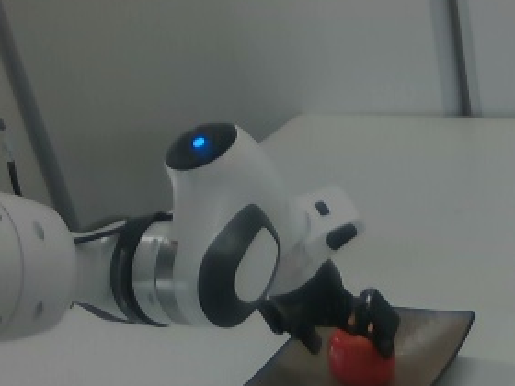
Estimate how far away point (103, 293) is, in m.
1.00
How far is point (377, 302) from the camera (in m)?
1.14
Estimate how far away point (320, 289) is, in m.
1.11
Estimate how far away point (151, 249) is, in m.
0.97
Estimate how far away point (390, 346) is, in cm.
119.8
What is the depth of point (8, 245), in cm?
74.1
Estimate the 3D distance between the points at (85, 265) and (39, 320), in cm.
20.5
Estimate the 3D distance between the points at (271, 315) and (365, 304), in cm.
12.3
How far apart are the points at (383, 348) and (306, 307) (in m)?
0.12
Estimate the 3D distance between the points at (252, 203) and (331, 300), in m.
0.17
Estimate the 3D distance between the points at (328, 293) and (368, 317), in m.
0.05
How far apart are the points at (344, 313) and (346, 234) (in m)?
0.10
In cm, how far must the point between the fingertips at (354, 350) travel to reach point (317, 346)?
4.5
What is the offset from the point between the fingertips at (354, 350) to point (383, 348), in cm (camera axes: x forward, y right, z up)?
-4.3, 3.2, 0.2
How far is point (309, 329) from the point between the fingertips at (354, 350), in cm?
5.4
